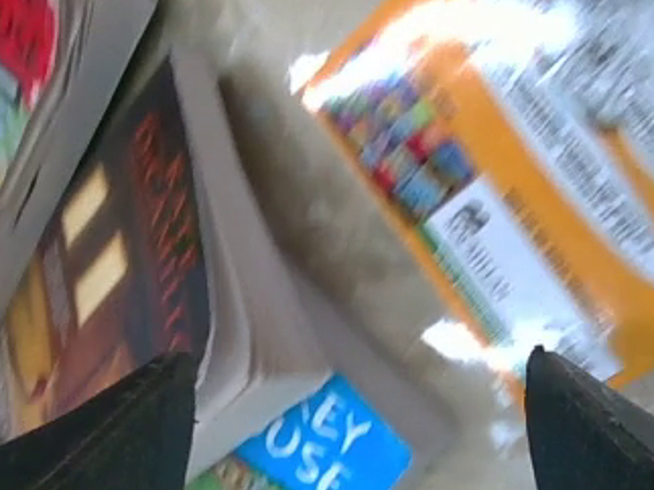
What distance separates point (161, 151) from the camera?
About 0.275 metres

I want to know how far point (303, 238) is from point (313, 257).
About 0.008 metres

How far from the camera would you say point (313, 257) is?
About 0.290 metres

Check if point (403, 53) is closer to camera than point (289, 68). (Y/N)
Y

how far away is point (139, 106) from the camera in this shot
About 0.294 metres

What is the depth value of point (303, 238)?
About 0.292 metres

